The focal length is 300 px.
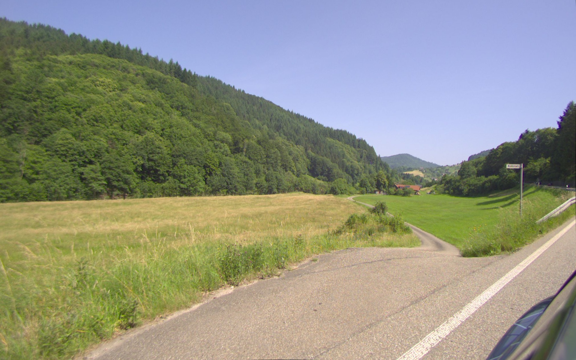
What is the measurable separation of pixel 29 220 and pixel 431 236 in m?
64.0

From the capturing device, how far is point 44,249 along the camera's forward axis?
3088cm

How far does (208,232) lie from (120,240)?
40.0 feet

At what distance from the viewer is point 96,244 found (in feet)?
114

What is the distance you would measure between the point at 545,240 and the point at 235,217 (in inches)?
2192

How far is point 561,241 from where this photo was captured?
294 inches

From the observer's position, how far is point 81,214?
192 ft

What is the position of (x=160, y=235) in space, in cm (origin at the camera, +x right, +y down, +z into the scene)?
(-1679, 773, 4039)

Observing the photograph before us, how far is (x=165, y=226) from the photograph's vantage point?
153 feet

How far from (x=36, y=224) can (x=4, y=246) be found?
76.1 ft

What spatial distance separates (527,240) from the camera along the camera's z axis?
23.3 feet

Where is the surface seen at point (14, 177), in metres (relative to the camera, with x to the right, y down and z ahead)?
(-71.35, 0.12, 78.68)

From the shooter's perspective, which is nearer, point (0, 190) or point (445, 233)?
point (445, 233)

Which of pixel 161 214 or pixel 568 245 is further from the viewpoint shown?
pixel 161 214

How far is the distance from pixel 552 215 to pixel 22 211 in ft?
259

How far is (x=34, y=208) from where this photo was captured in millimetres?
63703

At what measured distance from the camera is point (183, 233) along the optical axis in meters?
42.2

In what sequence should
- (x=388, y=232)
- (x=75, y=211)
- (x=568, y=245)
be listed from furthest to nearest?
(x=75, y=211) > (x=388, y=232) > (x=568, y=245)

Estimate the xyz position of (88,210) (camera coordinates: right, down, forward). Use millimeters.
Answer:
(-44505, 7334, 67815)

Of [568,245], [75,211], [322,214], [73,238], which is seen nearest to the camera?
[568,245]

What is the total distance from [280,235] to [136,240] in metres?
19.8

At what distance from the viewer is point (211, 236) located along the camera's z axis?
4075 cm
